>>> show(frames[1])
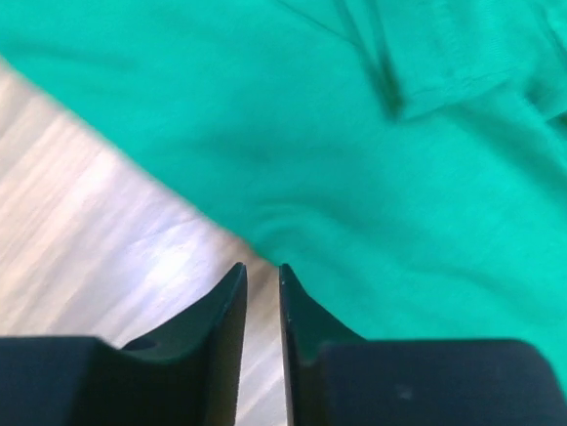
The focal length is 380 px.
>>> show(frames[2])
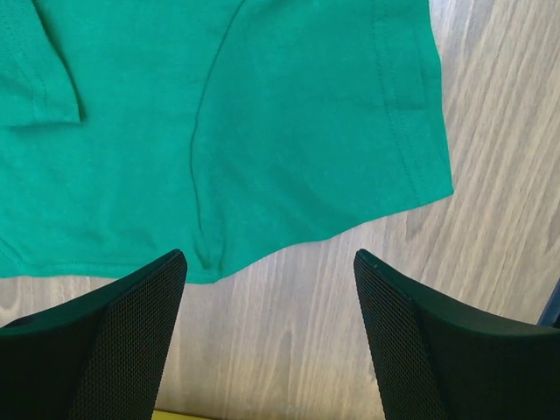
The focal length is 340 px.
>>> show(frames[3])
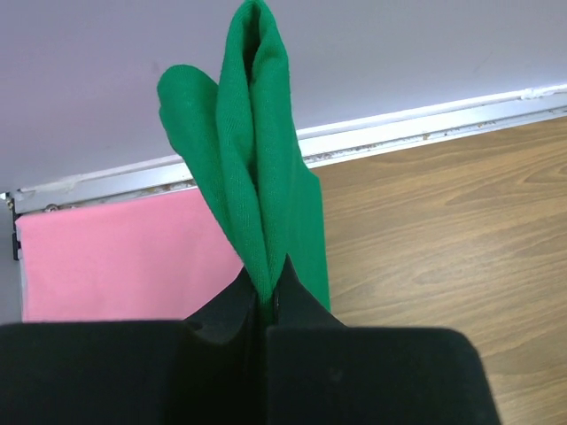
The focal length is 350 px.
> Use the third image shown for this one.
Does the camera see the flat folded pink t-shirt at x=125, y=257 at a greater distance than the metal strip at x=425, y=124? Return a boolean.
False
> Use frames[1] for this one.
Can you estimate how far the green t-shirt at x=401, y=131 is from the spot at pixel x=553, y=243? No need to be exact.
8 centimeters.
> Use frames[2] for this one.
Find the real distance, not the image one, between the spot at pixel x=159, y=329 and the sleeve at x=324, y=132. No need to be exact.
14 centimeters.
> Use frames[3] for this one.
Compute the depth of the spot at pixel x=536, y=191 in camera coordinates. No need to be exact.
38 centimeters.
